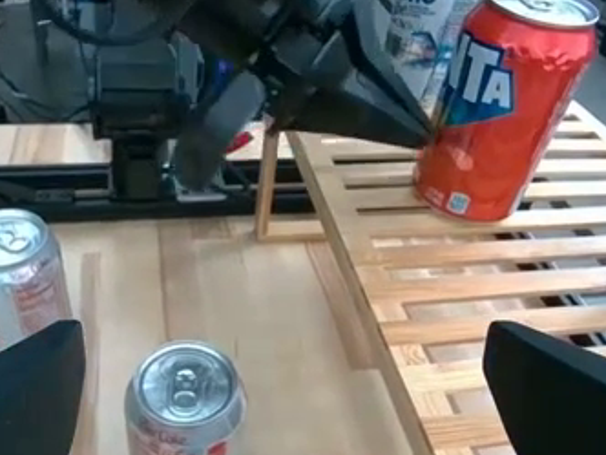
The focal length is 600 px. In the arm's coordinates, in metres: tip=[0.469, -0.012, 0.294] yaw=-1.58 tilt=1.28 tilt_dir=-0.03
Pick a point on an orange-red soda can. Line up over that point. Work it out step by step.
Orange-red soda can: at (502, 101)
Where the gripper would land: below the image
Offset right in the image ≈ 0.120 m
Offset up in the image ≈ 0.205 m
Image right, in the arm's axes = (cos(yaw), sin(yaw)) = (cos(-1.58), sin(-1.58)) = (-0.009, -1.000)
Image up, in the arm's axes = (-sin(yaw), cos(yaw)) = (1.000, -0.009)
Move = offset right · image right + offset up · image up = 0.120 · (-0.009, -1.000) + 0.205 · (1.000, -0.009) = (0.204, -0.122) m
Goal = tip + move = (0.469, -0.012) + (0.204, -0.122) = (0.673, -0.134) m
Length of the move = √(0.204² + (-0.122)²) = 0.238 m
Lined up before the move (within 0.02 m)? 0.238 ≥ 0.02, so no
